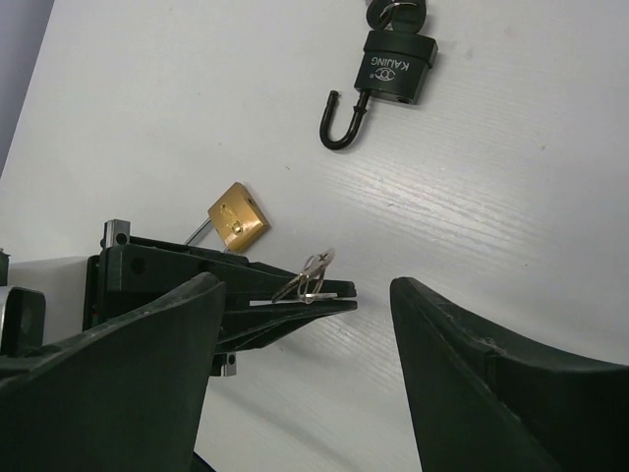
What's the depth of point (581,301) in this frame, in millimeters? 256
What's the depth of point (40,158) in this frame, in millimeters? 563
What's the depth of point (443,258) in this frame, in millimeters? 298
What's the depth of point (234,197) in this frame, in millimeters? 376
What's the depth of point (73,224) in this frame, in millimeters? 513
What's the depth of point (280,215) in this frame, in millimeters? 367
